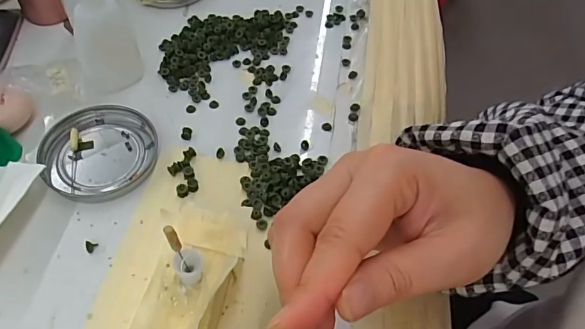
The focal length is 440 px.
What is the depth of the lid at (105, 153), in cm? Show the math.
Endpoints: (36, 153), (157, 153)
True size ~ 8.4 cm
Apparent size = 157 - 36 = 121 px
Depth = focal length * true size / apparent size = 440 * 8.4 / 121 = 30.5 cm
